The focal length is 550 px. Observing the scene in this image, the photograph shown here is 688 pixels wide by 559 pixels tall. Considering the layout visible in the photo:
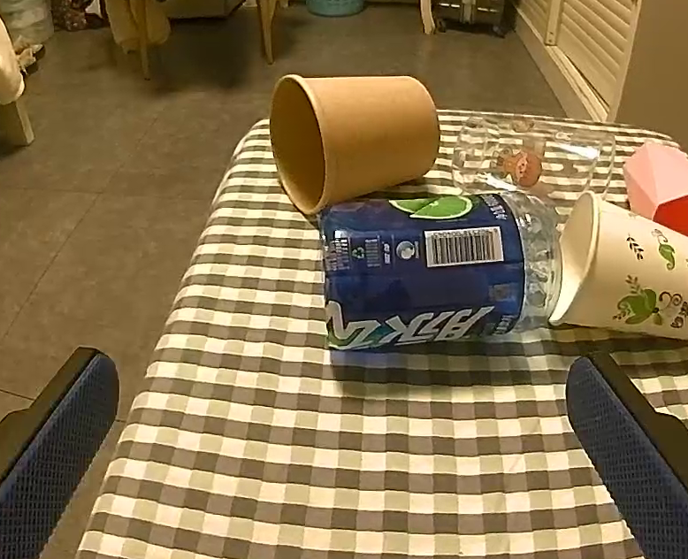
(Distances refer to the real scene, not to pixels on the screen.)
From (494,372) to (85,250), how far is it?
3.431 feet

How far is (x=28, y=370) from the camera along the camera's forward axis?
84.7cm

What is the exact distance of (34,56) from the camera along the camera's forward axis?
191.1cm

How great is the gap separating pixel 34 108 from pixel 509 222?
6.161 ft

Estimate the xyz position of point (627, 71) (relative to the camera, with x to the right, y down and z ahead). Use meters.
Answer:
(0.654, -0.455, 1.056)

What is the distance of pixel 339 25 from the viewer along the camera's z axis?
2175 millimetres

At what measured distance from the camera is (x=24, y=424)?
8.0cm

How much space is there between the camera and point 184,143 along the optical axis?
4.640 ft

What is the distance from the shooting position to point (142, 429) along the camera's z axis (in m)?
0.229

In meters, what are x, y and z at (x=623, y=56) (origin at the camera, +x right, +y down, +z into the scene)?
(0.653, -0.494, 1.060)

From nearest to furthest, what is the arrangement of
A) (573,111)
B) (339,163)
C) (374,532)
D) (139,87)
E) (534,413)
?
(374,532), (534,413), (339,163), (573,111), (139,87)

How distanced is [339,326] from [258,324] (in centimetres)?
6.2

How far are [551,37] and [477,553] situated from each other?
6.337 ft

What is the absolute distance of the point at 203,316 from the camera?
28.1cm

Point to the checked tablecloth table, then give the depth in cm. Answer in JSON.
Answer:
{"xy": [363, 524], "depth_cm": 20.1}

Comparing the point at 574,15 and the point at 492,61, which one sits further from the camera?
the point at 492,61

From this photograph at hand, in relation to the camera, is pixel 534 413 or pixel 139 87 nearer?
pixel 534 413

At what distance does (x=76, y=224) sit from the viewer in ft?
3.760
